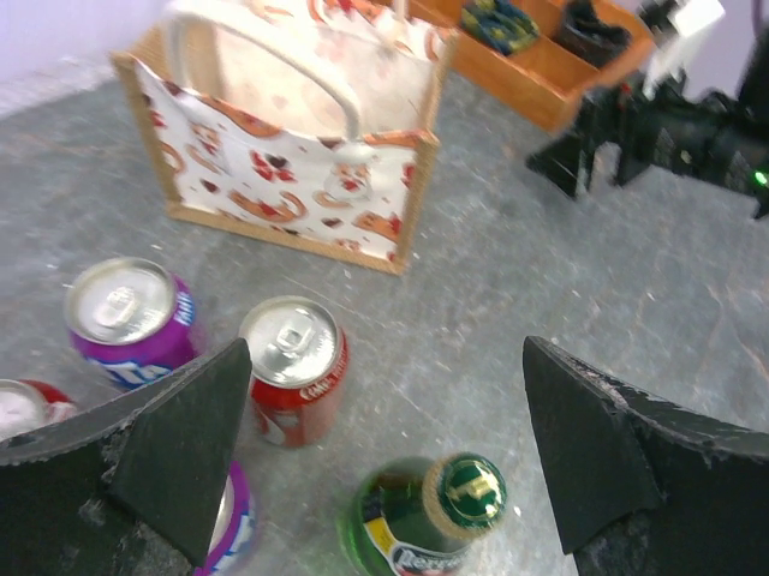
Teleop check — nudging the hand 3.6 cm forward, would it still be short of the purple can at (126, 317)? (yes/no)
Yes
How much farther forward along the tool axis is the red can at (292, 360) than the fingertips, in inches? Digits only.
2.0
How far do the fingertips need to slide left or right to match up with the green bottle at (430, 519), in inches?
0.6 right
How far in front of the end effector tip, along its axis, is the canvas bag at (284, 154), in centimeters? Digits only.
18.7
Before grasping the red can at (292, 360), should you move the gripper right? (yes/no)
No
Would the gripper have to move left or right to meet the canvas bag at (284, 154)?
left
